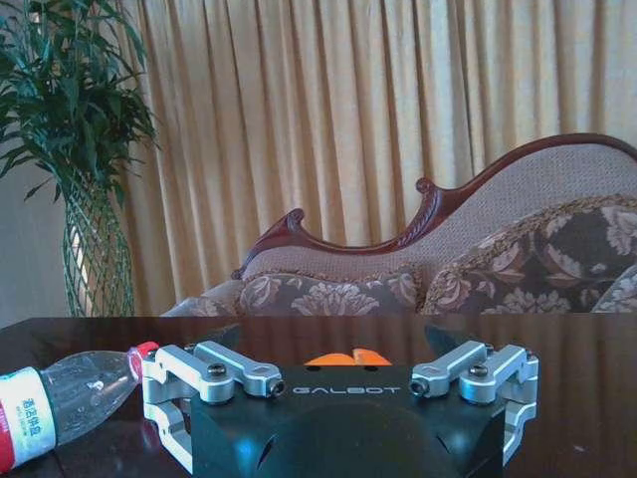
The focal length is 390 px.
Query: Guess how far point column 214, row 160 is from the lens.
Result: ~2.40 m
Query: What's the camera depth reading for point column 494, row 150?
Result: ~1.99 m
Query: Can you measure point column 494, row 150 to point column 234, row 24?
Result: ~1.61 m
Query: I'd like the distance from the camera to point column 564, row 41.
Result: ~1.84 m
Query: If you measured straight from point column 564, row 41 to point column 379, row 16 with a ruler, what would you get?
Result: ~0.90 m
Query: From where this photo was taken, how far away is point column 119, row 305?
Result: ~2.04 m
